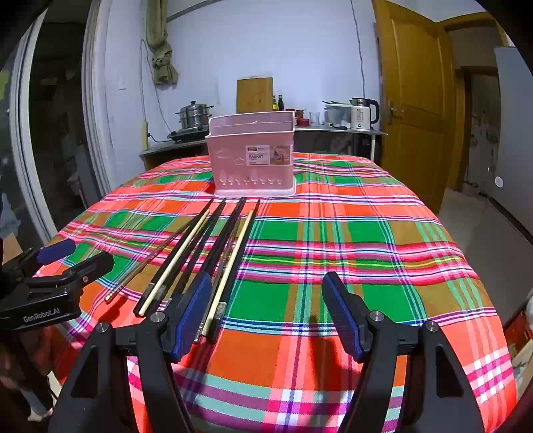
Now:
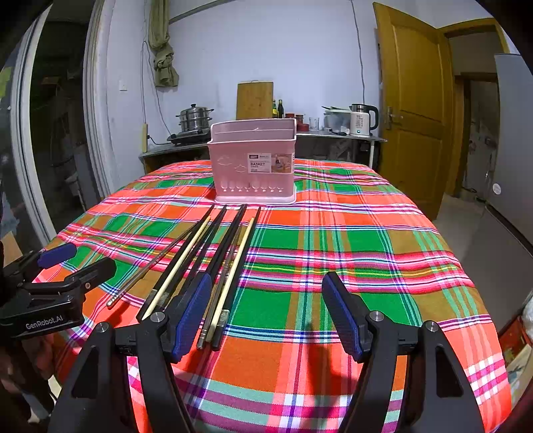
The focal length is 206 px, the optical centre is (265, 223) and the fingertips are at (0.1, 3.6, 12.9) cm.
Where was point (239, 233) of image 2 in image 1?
[238, 226]
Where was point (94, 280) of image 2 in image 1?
[92, 274]
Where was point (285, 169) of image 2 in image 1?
[284, 160]
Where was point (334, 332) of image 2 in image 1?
[334, 326]
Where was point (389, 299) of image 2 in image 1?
[391, 290]
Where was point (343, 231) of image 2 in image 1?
[344, 222]
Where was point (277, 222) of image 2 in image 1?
[277, 214]
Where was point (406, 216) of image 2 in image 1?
[407, 208]
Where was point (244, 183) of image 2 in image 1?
[243, 176]
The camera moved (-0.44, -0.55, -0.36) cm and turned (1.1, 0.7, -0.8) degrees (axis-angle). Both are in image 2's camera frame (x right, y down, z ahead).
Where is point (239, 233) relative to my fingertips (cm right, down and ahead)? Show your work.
Match in image 1: (238, 226)
Lens distortion: small
Corrected for the turn = (238, 226) rotated by (-1.1, -0.7, 0.8) degrees = (235, 230)
Shift in x = 235 - 239 = -4 px, too small to triangulate
Estimated depth ≈ 26.8 cm
Right of the camera = (x - centre x) * depth / focal length = (239 - 265) * 26.8 / 206 = -3.4 cm
Down from the camera = (y - centre y) * depth / focal length = (233 - 223) * 26.8 / 206 = 1.3 cm
From the fingertips = (right, down, depth) - fingertips = (-3.4, 1.3, 26.8) - (0.1, 3.6, 12.9) = (-3.5, -2.3, 13.9) cm
Between the fingers? no
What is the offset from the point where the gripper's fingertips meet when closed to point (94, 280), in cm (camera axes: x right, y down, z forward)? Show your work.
Match in image 1: (92, 274)
Lens distortion: too large to triangulate
Estimated depth ≈ 11.3 cm
Right of the camera ≈ -13.2 cm
Down from the camera ≈ 4.4 cm
From the fingertips = (right, down, depth) - fingertips = (-13.2, 4.4, 11.3) - (0.1, 3.6, 12.9) = (-13.3, 0.8, -1.6) cm
Between the fingers? no
